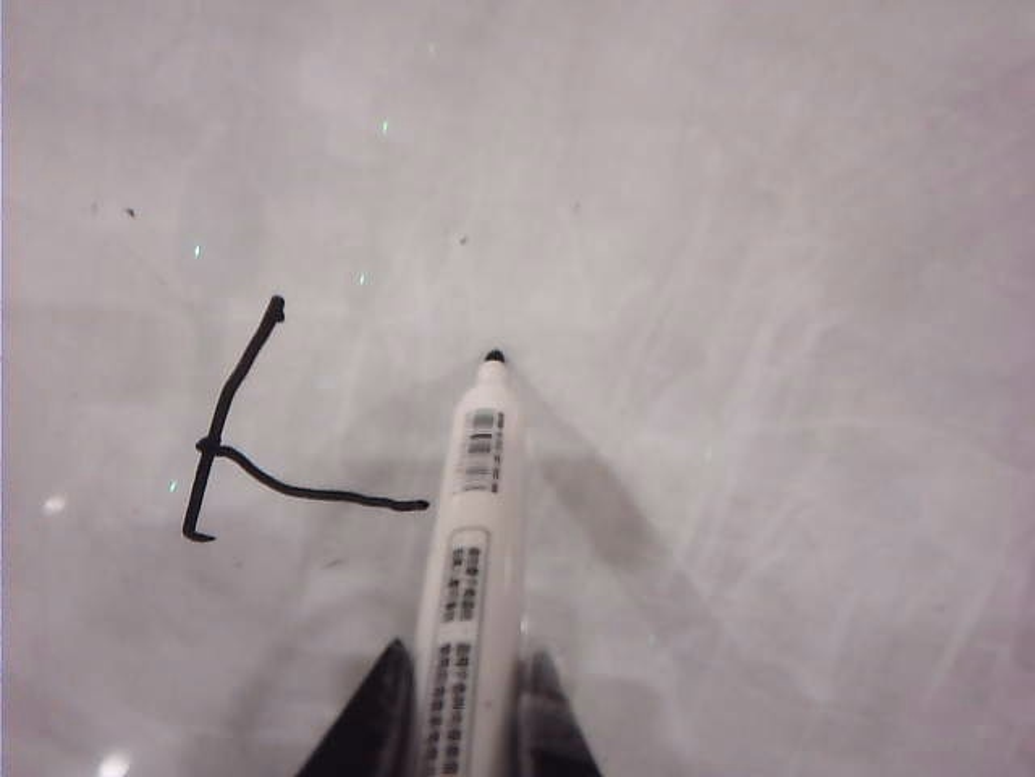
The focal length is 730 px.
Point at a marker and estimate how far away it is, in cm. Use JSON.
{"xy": [469, 622], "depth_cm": 10.0}
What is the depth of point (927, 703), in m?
0.181
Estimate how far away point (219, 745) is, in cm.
21.9
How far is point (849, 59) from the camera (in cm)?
14.7
